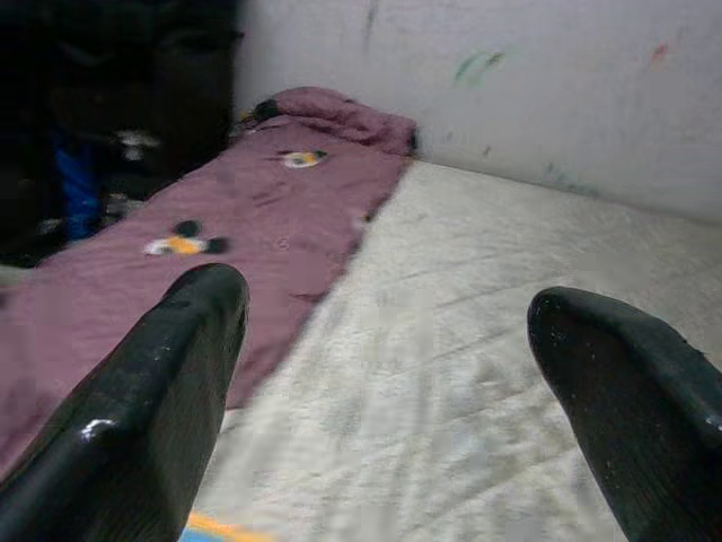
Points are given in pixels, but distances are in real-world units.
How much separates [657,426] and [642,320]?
0.060ft

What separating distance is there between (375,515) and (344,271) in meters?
0.433

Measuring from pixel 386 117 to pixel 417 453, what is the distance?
0.963 m

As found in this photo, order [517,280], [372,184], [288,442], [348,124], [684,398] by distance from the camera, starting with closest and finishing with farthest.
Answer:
[684,398], [288,442], [517,280], [372,184], [348,124]

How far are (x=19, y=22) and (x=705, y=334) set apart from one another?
4.881 ft

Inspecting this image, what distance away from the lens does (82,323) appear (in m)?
0.600

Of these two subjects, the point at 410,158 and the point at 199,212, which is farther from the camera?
the point at 410,158

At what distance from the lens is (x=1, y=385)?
426 millimetres

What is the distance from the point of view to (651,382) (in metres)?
0.064

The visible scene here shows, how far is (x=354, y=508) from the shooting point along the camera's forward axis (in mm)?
461

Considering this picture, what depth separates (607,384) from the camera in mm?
75

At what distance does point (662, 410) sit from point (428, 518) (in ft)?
1.520

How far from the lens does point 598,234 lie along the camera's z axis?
1081mm

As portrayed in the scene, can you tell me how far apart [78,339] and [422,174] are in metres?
0.916

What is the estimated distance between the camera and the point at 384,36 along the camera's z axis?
1235mm

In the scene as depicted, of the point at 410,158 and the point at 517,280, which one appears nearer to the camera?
the point at 517,280

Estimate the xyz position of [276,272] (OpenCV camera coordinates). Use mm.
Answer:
(-145, 4, 753)

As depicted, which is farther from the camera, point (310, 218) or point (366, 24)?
point (366, 24)

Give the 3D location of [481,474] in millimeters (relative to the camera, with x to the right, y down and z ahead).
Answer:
(130, 228, 511)

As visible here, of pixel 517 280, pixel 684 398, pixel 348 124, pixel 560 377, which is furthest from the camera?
pixel 348 124

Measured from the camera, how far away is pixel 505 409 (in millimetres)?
596

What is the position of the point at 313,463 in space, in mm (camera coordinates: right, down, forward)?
(-57, 210, 497)

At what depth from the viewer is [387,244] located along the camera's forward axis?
0.908 metres
